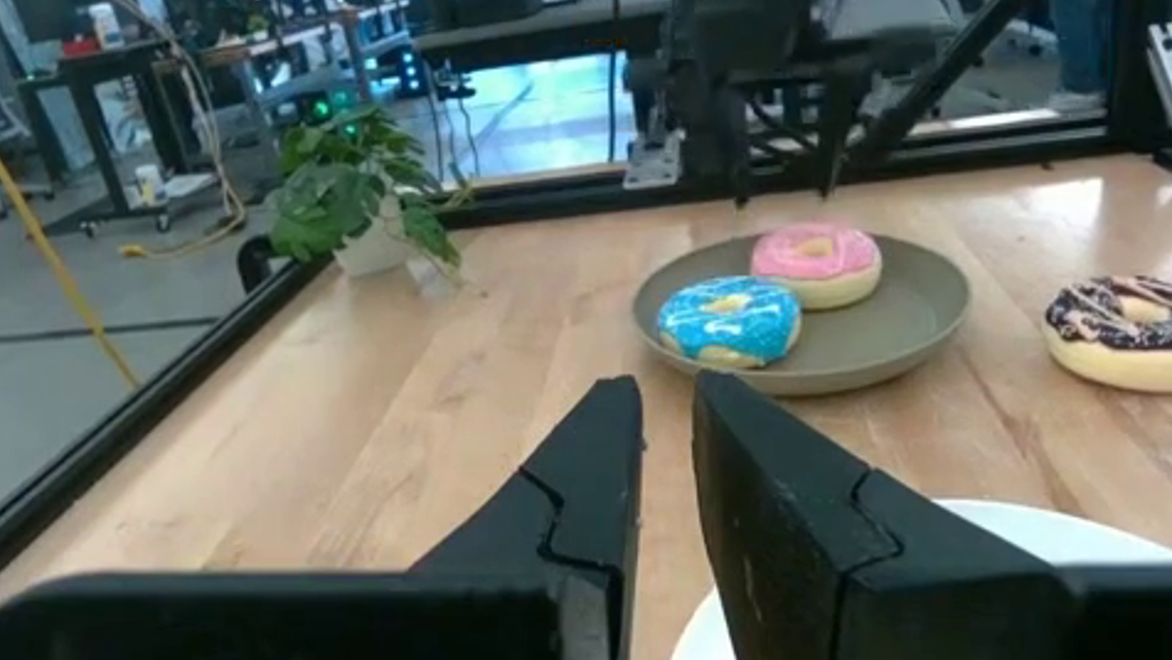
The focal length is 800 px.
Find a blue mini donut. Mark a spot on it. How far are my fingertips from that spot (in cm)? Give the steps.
Where the fingertips would meet: at (656, 393), depth ≈ 11.0 cm
Blue mini donut: at (732, 318), depth ≈ 44.3 cm
Ahead = object depth - fingertip depth = 44.3 - 11.0 = 33.3 cm
Right of the fingertips ≈ 7.3 cm
Down from the fingertips ≈ 1.7 cm
Straight-line distance = √(ahead² + right² + down²) = √(33.3² + 7.3² + 1.7²) = 34.1 cm
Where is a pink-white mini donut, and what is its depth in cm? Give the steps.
Pixel: (818, 257)
Edges: (752, 265), (880, 265)
Span in pixels = 880 - 752 = 128 px
True span ≈ 7.7 cm
Depth = focal length × true span / span in pixels = 800 × 7.7 / 128 = 48.1 cm
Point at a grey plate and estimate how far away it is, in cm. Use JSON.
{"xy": [867, 341], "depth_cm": 45.0}
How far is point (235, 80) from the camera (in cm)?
386.3
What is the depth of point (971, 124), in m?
0.764
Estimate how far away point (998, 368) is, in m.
0.414
